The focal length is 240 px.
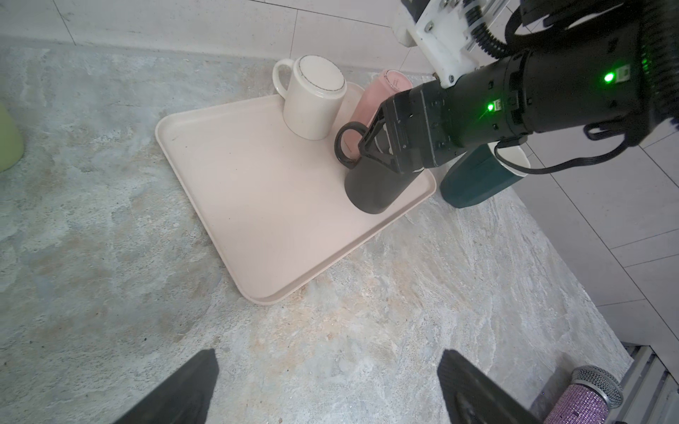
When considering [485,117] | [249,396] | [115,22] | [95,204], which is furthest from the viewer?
[115,22]

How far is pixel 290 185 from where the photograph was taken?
33.8 cm

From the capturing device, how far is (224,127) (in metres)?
0.34

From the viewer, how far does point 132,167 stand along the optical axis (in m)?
0.28

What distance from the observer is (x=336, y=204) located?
1.150 ft

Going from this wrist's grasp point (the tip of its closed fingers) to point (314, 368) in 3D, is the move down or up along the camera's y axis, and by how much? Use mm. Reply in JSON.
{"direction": "down", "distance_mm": 95}

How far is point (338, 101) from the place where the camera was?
0.34 metres

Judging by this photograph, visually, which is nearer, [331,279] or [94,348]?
[94,348]

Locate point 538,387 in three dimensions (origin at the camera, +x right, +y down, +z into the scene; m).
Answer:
(0.298, 0.221, 0.337)

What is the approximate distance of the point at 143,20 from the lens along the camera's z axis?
0.35 metres

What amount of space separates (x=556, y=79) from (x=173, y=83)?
43.9 cm

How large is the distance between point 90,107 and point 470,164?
1.747ft

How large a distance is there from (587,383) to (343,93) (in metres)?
0.51

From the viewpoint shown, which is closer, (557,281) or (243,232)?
(243,232)

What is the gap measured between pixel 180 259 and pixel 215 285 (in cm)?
4.6

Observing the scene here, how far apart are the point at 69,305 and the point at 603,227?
835 millimetres

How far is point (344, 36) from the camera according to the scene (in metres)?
0.49

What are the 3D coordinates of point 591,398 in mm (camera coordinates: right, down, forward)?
(347, 217, 311)

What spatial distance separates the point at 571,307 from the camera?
434 millimetres

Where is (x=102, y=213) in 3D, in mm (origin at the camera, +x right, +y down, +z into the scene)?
(-239, -9, 248)

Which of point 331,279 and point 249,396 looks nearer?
point 249,396

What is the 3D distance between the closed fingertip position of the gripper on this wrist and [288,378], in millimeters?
181

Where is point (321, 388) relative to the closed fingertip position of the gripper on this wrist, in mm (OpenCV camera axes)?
(-8, 112, 152)

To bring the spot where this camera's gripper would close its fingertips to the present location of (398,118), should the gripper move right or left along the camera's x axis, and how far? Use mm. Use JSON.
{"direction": "right", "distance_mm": 68}

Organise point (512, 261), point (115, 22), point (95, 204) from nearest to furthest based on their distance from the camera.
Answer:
point (95, 204) < point (115, 22) < point (512, 261)

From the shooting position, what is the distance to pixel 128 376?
0.666ft

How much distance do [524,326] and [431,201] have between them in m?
0.23
